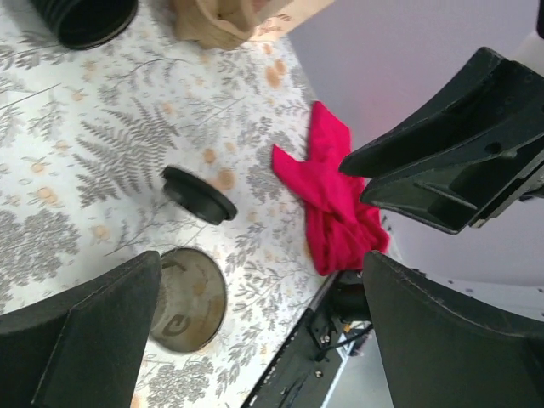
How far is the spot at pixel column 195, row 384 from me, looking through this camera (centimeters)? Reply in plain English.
40.3 centimeters, roughly.

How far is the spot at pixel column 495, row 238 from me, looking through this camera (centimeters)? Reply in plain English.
78.0 centimeters, roughly.

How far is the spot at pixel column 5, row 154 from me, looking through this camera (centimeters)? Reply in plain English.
31.2 centimeters, roughly.

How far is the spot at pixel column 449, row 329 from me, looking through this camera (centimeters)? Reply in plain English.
8.0 centimeters, roughly.

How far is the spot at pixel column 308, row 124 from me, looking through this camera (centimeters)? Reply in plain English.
70.5 centimeters, roughly.

